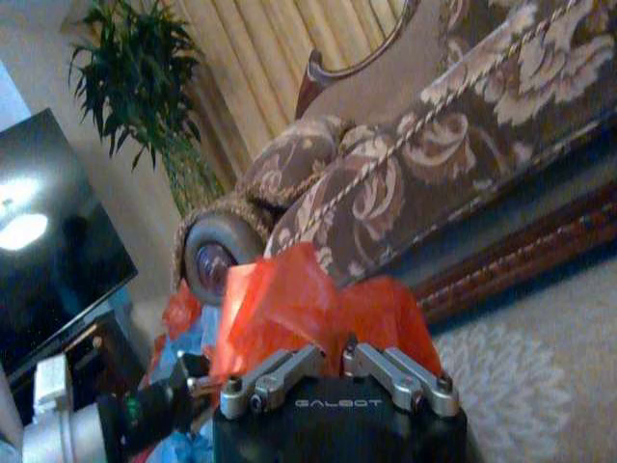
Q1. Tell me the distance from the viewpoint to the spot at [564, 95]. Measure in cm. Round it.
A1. I'd say 56cm.

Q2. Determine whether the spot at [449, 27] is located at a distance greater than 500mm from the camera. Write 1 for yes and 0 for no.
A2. 1

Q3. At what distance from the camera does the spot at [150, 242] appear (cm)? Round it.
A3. Its depth is about 240cm.

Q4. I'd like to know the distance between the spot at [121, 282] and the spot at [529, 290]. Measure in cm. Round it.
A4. They're about 222cm apart.

